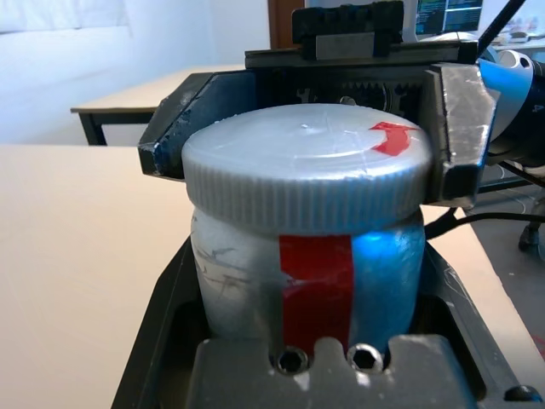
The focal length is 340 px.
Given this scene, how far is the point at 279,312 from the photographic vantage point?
7.6 centimetres

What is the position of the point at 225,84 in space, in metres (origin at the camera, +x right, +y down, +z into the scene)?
(-0.017, -0.042, 0.117)

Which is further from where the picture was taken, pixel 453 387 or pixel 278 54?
pixel 278 54

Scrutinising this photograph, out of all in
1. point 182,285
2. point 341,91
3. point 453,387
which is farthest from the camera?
point 341,91

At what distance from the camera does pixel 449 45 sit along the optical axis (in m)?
0.126

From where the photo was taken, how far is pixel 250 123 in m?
0.095

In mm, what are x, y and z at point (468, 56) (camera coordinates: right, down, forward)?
(74, -56, 126)

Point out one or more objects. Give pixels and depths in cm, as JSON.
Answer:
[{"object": "bottle", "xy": [306, 282], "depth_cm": 7.2}]

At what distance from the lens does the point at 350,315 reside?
0.249 feet

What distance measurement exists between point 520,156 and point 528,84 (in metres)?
0.049

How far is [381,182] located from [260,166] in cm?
2.5

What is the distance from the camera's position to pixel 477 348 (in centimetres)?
7.2

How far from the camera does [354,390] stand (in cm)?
6.0

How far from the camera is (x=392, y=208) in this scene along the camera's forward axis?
2.79 inches

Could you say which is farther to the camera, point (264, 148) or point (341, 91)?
point (341, 91)

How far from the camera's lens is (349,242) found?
71 millimetres

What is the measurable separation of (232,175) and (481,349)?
0.065m

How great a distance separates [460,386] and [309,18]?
127mm
